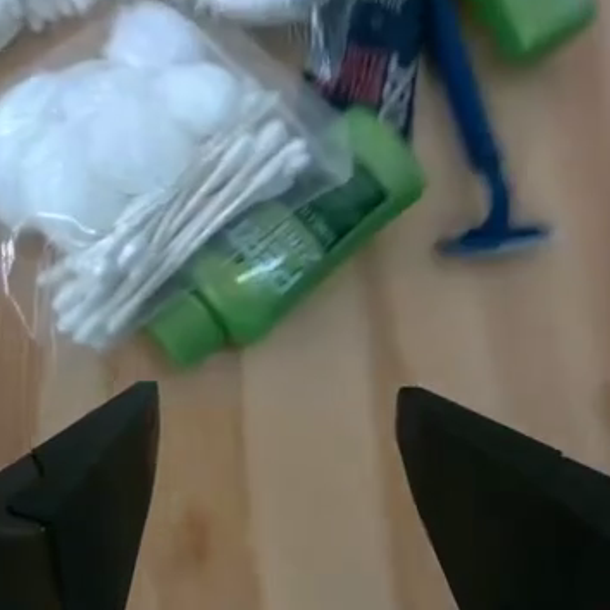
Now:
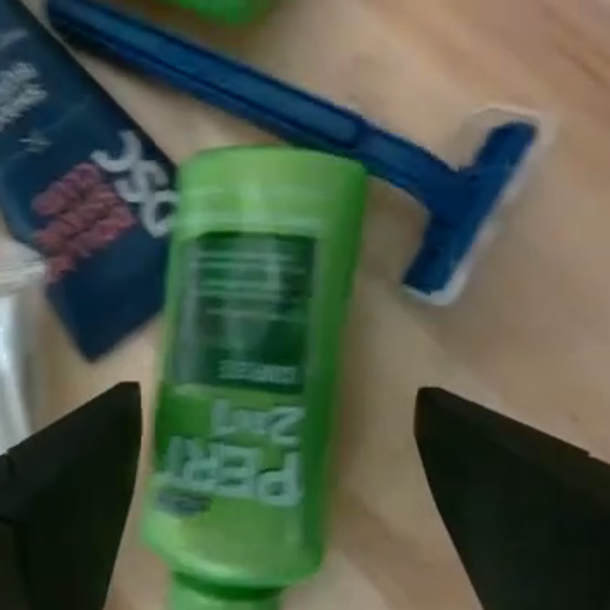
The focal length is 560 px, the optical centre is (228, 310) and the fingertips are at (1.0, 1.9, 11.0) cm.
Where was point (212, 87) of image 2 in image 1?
[452, 90]
